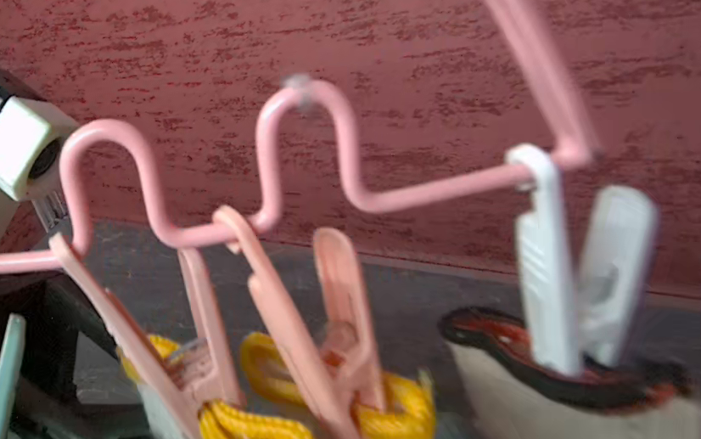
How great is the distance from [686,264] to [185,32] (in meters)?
0.53

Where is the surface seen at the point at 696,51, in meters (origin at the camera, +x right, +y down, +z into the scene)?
(0.250, -0.125, 0.521)

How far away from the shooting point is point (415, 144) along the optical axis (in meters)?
0.65

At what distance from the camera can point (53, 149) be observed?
19.5 centimetres

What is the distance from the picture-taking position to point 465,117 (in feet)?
2.00

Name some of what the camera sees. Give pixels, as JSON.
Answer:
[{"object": "red-black cuff", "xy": [579, 384]}]

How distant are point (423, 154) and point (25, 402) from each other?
531mm

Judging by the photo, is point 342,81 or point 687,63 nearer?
point 687,63

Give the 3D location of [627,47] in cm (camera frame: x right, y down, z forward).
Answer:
(21.0, -13.3, 53.1)

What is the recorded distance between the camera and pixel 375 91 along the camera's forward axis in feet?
2.04

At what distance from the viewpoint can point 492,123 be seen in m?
0.60

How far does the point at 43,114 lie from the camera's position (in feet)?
0.60

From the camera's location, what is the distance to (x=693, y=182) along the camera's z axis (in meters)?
0.59

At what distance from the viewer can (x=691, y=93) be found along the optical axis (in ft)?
1.77

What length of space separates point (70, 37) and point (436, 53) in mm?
496

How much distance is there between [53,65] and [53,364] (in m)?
0.70
